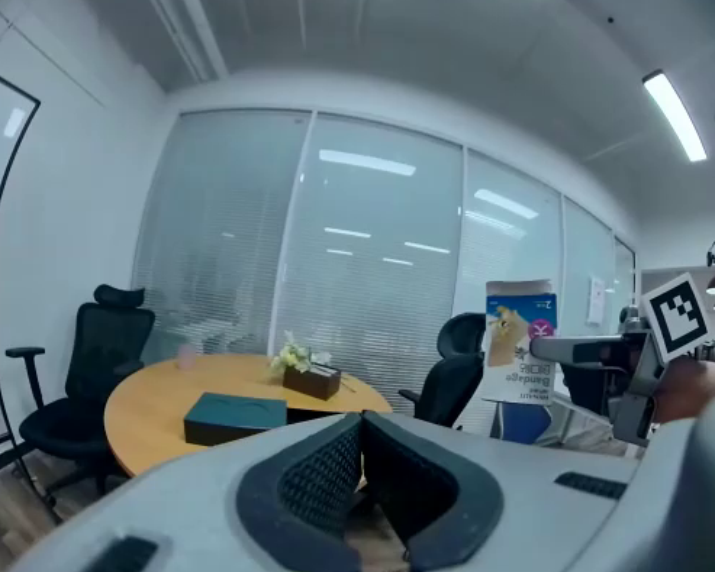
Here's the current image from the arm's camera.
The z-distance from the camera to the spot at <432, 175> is 1.34 m.
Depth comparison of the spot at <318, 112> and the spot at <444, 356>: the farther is the spot at <318, 112>.
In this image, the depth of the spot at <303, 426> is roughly 0.09 m.
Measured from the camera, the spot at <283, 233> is 1.22 m away.
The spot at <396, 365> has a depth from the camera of 1.25 m.
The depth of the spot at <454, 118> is 1.40 m.
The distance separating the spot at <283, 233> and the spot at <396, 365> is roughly 1.03 m.
